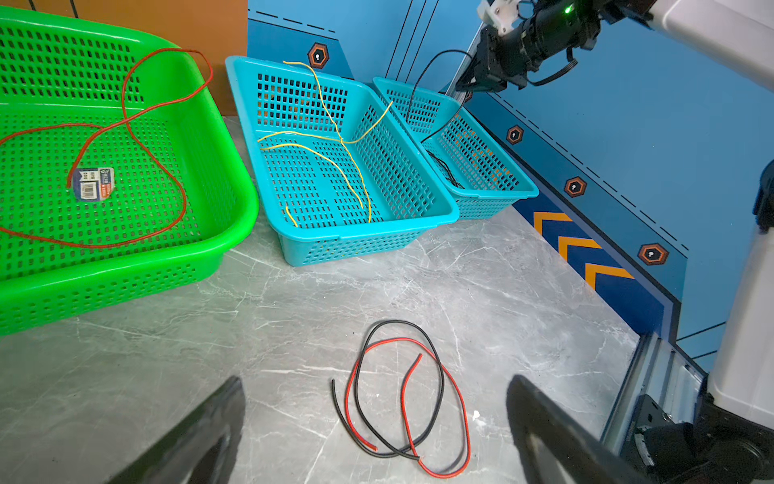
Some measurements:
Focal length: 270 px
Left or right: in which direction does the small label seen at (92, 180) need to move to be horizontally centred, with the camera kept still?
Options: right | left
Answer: right
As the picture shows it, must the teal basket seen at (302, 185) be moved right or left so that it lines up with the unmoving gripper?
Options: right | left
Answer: right
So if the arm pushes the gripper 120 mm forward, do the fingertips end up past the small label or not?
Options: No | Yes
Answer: No
